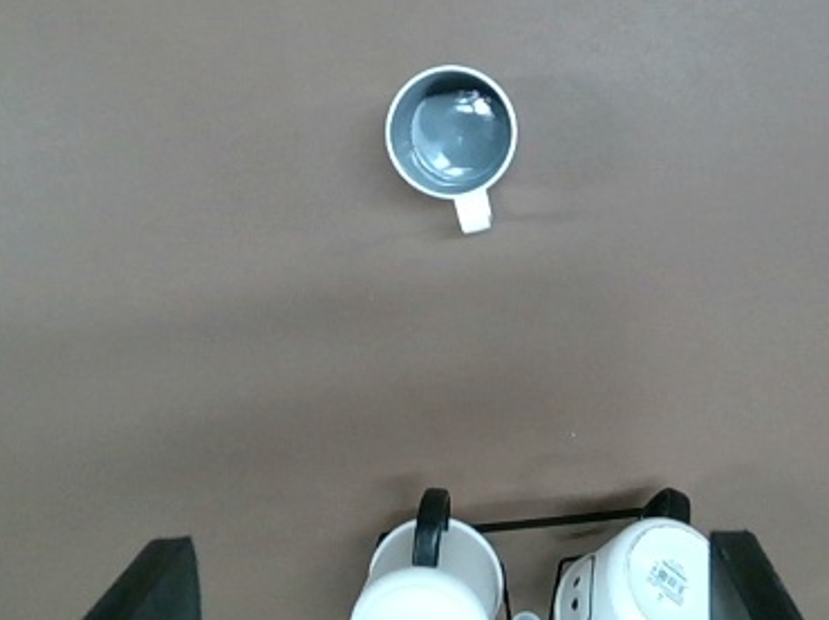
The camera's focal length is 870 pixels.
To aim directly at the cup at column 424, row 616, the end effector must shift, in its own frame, down.
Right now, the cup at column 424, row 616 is 39.0 centimetres from the gripper tips.
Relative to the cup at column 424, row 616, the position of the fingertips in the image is higher.
